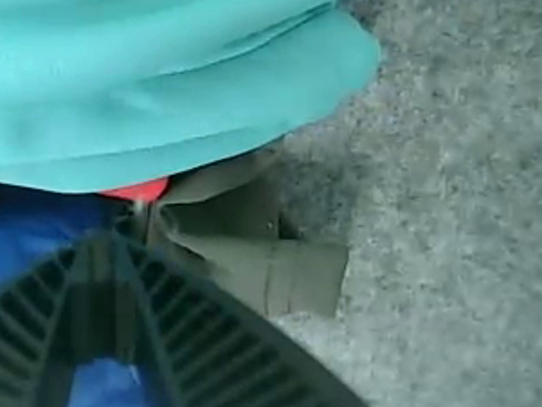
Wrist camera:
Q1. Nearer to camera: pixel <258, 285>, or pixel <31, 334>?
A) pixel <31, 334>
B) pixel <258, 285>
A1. A

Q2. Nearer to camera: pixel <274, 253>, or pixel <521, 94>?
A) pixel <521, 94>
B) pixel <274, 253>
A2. B

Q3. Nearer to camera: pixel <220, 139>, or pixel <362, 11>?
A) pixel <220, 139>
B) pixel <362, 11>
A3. A

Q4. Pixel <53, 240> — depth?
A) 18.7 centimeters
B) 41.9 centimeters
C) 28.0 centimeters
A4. A

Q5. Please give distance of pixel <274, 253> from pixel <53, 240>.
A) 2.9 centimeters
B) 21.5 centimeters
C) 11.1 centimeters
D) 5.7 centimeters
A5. D

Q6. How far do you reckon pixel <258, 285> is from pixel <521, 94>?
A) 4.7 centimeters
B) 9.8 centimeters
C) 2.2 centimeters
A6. B

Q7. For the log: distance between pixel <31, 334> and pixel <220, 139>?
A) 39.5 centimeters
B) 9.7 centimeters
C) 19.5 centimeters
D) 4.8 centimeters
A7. B

